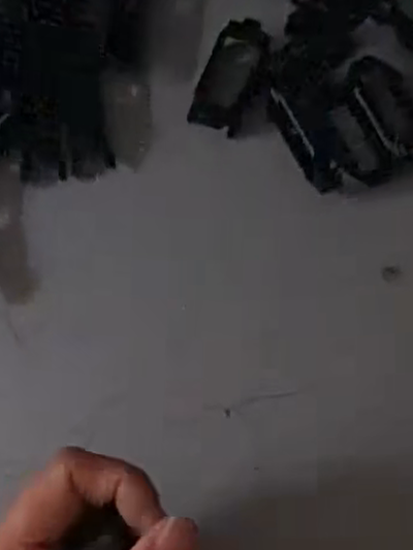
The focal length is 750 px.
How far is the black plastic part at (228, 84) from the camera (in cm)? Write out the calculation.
Endpoints: (256, 19), (209, 127)
Physical span ~ 5.0 cm
Span in the image = sqrt((256 - 209)**2 + (127 - 19)**2) = 118 px
Depth = focal length * physical span / span in the image = 750 * 5.0 / 118 = 31.8 cm
